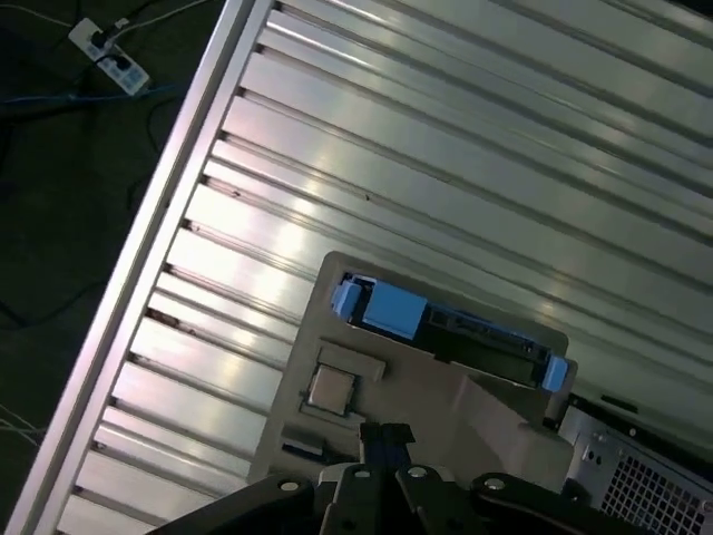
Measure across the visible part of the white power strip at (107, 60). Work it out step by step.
Physical size ≈ 7.4 cm
Edges: (100, 68), (119, 48)
Size in pixels = √((119 - 100)² + (68 - 48)²) = 28 px
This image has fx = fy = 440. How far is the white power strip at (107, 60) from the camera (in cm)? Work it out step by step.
Distance from the camera = focal length × physical size / size in pixels = 440 × 7.4 / 28 = 116.3 cm
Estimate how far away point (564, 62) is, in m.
0.375
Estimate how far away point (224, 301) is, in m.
0.367
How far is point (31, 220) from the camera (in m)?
1.182
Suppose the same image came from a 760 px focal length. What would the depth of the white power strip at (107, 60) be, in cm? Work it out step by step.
Distance from the camera = focal length × physical size / size in pixels = 760 × 7.4 / 28 = 200.9 cm
